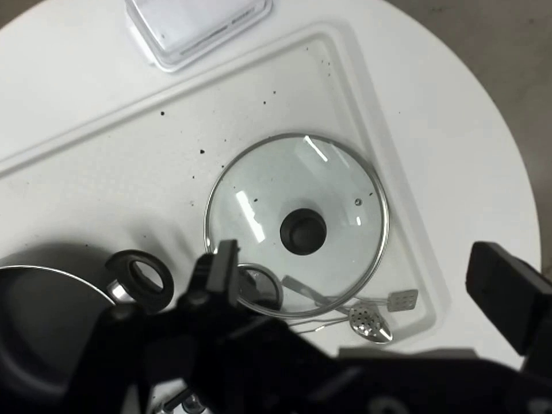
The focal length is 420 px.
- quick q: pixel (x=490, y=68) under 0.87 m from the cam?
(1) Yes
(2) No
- 2
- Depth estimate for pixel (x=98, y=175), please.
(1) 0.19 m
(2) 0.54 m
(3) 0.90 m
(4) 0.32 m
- 2
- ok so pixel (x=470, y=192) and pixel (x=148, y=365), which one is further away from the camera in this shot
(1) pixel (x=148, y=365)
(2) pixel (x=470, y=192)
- 2
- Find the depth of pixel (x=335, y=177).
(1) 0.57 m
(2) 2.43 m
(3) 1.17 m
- 1
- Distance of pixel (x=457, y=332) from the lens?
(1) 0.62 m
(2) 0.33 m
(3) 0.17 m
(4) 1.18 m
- 1
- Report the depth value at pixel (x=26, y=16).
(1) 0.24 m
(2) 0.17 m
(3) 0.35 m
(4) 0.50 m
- 4
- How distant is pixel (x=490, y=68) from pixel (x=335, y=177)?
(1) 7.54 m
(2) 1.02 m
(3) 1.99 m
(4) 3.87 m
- 2
